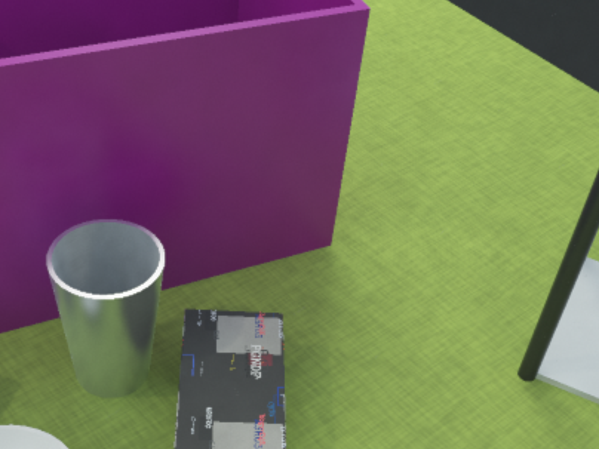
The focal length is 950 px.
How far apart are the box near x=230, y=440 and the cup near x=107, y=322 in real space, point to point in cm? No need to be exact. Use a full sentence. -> The 3D distance between the box near x=230, y=440 and the cup near x=107, y=322 comes to 11 centimetres.
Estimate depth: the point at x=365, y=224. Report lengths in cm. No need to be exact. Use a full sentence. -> The camera depth at the point at x=365, y=224 is 82 centimetres.
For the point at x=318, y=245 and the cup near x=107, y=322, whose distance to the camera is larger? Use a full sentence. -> Of the point at x=318, y=245 and the cup near x=107, y=322, the one with the larger depth is the point at x=318, y=245.
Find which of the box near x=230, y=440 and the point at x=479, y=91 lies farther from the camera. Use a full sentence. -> Looking at the box near x=230, y=440 and the point at x=479, y=91, the one further back is the point at x=479, y=91.
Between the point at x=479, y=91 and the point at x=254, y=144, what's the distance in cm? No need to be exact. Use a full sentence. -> The distance separating the point at x=479, y=91 and the point at x=254, y=144 is roughly 39 centimetres.
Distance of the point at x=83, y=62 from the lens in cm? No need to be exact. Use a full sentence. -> From where the picture was taken, the point at x=83, y=62 is about 58 centimetres away.
